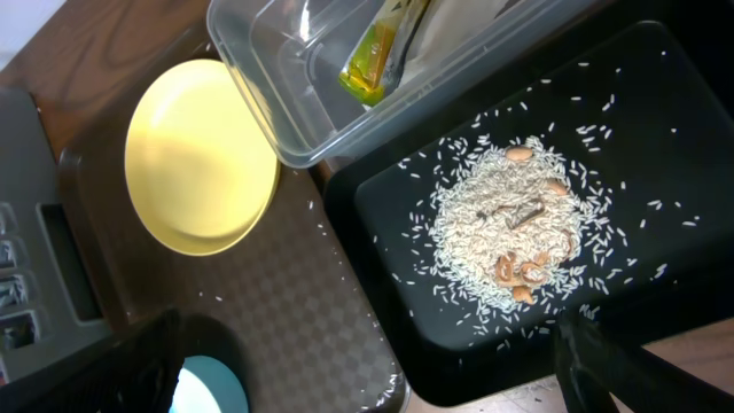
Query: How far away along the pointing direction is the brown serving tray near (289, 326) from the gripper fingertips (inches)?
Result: 7.6
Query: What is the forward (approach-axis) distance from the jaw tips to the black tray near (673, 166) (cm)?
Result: 15.5
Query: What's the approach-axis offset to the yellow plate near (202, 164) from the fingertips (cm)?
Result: 28.1
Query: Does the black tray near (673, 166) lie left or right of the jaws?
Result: right
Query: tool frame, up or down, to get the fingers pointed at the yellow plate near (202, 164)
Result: down
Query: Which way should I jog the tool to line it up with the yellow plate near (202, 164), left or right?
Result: left
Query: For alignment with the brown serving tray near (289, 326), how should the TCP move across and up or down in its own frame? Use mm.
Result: 69 left and 172 down
